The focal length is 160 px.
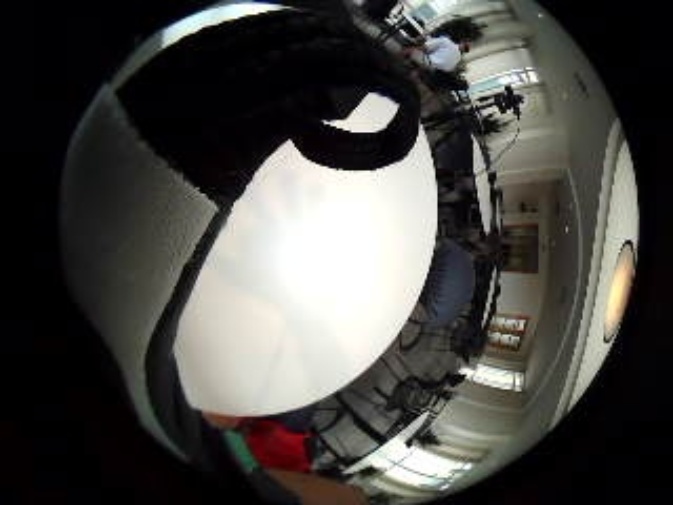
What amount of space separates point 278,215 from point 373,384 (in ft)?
8.06

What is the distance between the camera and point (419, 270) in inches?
18.46

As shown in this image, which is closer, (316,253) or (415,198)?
(316,253)

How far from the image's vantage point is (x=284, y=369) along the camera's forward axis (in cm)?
25.5

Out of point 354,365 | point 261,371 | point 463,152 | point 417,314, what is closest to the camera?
point 261,371

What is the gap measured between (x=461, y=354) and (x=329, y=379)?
117.92 inches

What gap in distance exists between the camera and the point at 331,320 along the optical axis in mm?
311

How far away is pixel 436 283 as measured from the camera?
0.85 metres

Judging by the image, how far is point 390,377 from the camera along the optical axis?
5.979ft

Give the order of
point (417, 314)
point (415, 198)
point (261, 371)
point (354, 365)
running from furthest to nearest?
point (417, 314)
point (415, 198)
point (354, 365)
point (261, 371)

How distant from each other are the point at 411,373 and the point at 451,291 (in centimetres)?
167.6

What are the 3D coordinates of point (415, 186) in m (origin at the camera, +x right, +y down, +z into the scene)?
(0.238, -0.184, 0.468)

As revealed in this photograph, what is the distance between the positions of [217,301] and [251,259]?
3.66 inches

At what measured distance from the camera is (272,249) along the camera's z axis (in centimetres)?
26.6

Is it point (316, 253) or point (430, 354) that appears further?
point (430, 354)

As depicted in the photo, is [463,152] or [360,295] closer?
[360,295]

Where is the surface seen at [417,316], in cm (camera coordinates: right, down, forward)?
(110.6, 107.9, 205.3)

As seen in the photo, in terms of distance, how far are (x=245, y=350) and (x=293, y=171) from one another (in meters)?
0.35

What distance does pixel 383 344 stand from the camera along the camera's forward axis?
387 mm

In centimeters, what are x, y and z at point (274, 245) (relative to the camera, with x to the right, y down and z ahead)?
(-11.9, 0.4, 26.8)

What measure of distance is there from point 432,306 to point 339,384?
757mm

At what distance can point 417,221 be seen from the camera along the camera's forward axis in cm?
46.7

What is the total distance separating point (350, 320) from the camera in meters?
0.33
